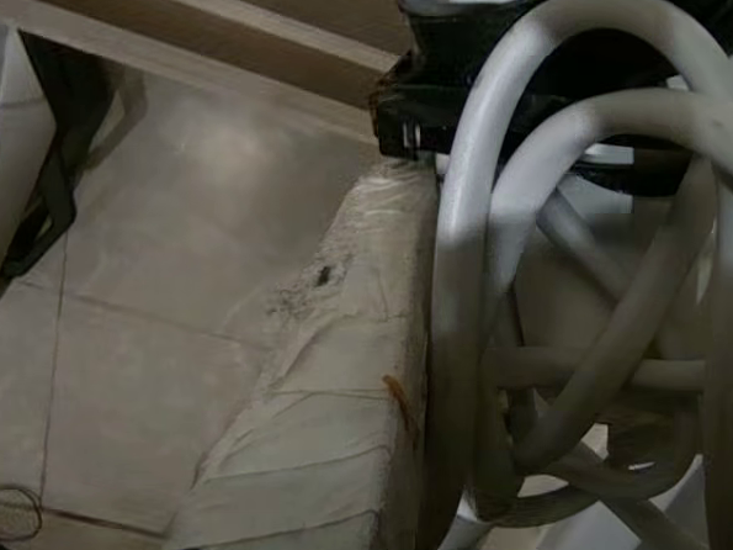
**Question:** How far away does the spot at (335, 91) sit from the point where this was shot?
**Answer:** It's 60.9 cm away.

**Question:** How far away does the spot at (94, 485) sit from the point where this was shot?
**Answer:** It's 159.6 cm away.

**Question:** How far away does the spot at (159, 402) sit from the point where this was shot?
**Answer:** It's 145.4 cm away.

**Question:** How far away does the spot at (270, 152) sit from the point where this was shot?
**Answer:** It's 115.1 cm away.

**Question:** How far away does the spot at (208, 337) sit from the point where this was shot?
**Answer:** It's 135.8 cm away.

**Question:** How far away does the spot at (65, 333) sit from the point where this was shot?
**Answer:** It's 138.3 cm away.

